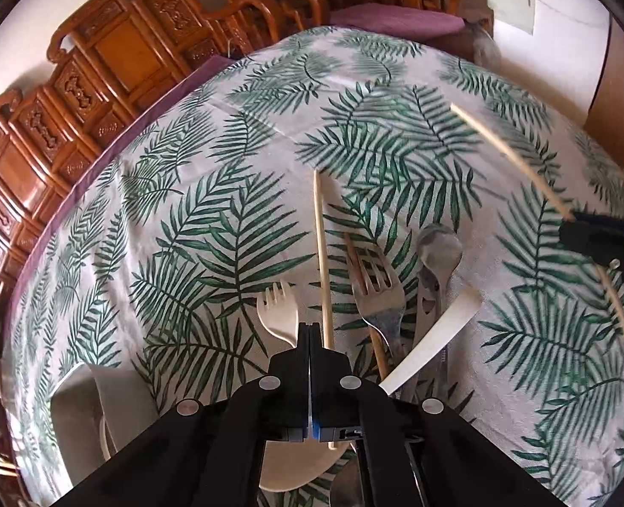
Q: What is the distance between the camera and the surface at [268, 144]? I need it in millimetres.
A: 242 millimetres.
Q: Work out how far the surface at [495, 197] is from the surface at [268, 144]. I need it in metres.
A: 0.21 metres.
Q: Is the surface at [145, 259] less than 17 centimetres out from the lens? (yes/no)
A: No.
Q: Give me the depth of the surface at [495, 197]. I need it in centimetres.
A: 16 centimetres.
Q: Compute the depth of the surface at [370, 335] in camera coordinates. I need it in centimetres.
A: 14 centimetres.
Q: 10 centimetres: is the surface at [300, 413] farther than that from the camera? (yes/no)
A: No.
